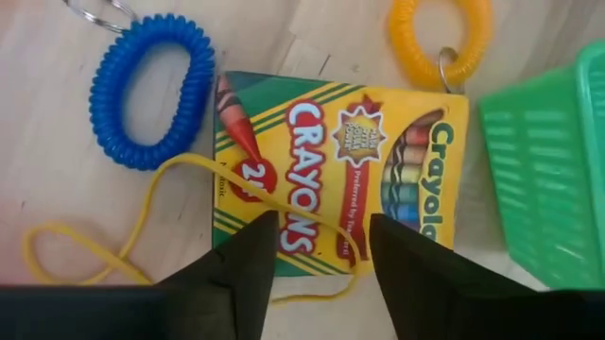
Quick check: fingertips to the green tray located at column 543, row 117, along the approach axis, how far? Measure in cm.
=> 1.4 cm
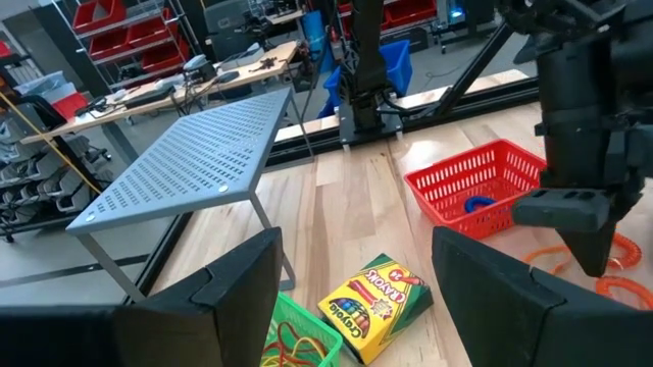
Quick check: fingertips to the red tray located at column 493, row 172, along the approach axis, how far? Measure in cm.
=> 35.3 cm
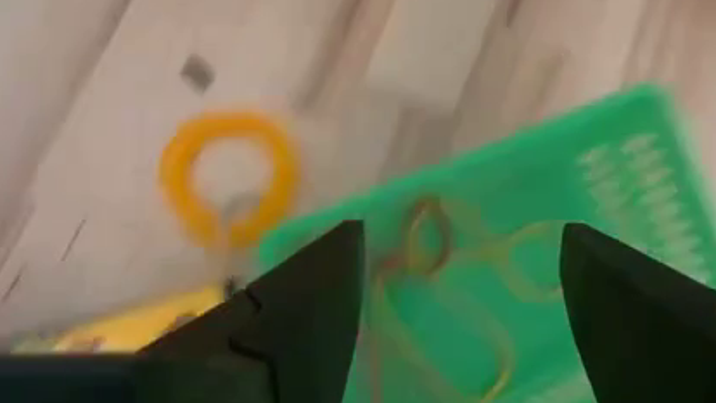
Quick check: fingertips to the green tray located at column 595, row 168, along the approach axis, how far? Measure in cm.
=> 12.3 cm
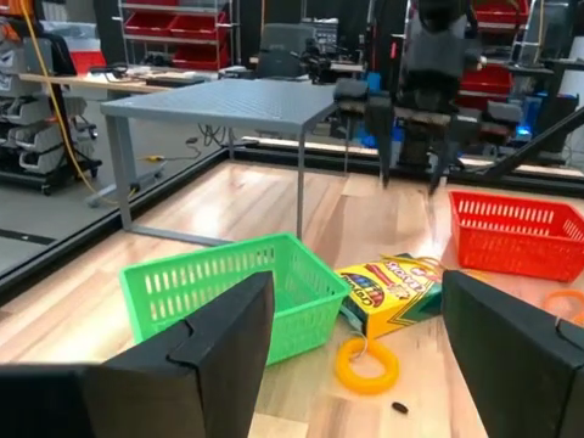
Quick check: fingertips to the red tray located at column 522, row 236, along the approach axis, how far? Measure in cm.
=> 28.6 cm
